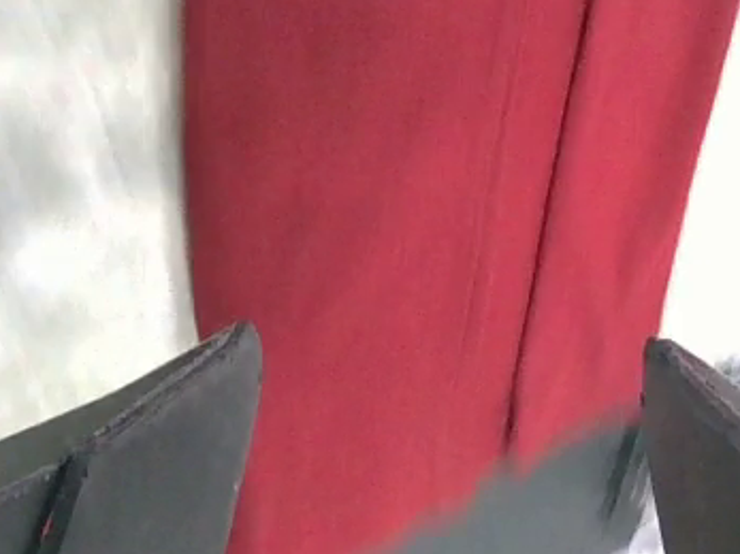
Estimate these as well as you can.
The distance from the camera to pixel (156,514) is 4.3 inches.
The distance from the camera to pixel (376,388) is 11.8 inches.
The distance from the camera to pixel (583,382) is 15.7 inches.
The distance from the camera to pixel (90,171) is 8.3 inches.
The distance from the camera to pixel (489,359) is 13.6 inches.
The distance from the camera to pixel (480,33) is 10.3 inches.
